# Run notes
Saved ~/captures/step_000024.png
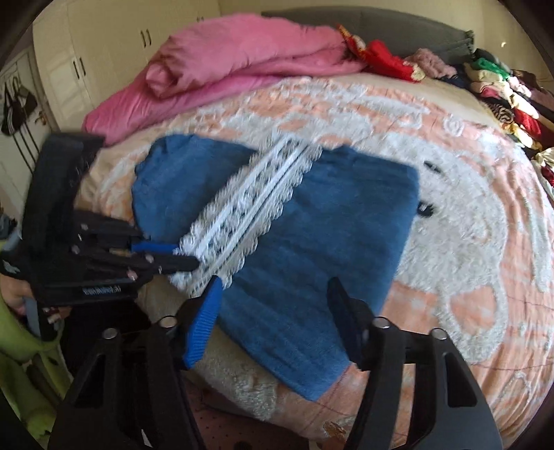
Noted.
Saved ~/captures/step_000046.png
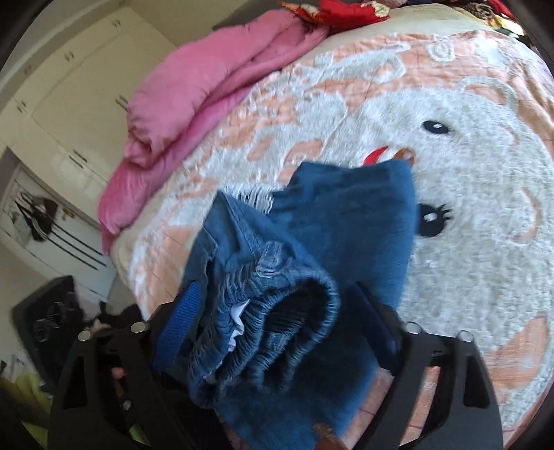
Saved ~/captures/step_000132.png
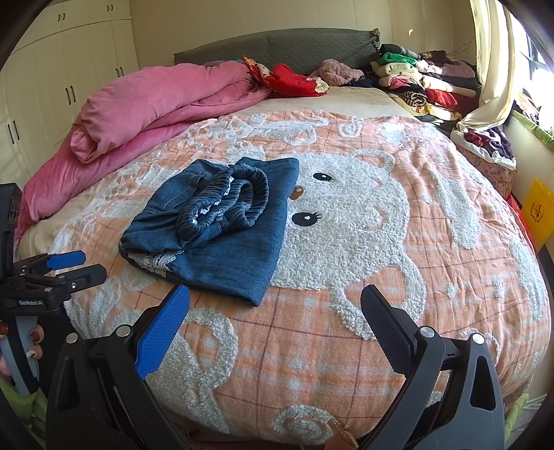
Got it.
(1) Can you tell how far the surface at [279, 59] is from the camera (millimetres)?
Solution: The camera is 1552mm from the surface at [279, 59].
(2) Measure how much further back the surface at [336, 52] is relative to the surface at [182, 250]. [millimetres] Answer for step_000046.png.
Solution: Just about 79mm.
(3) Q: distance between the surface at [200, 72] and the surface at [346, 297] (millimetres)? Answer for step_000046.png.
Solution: Looks like 612mm.
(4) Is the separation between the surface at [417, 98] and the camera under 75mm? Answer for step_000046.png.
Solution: nope
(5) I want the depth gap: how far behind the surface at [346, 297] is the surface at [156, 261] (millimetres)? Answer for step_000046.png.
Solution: 225mm behind.
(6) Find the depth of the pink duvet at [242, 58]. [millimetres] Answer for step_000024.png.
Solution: Close to 457mm.
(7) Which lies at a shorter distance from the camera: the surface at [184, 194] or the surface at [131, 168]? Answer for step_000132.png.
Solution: The surface at [184, 194], I think.
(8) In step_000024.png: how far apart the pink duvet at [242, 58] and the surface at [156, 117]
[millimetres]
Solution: Approximately 316mm.
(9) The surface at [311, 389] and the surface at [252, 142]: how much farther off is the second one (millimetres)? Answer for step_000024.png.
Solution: I'd say 213mm.
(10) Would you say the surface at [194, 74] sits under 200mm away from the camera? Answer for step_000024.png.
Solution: nope
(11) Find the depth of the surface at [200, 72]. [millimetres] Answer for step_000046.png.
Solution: Around 437mm.
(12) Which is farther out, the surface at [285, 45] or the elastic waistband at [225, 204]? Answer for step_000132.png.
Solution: The farther one is the surface at [285, 45].
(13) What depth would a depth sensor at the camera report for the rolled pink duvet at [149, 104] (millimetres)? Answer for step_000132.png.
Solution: 475mm from the camera.
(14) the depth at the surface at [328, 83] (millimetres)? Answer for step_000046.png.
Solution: That's 296mm.
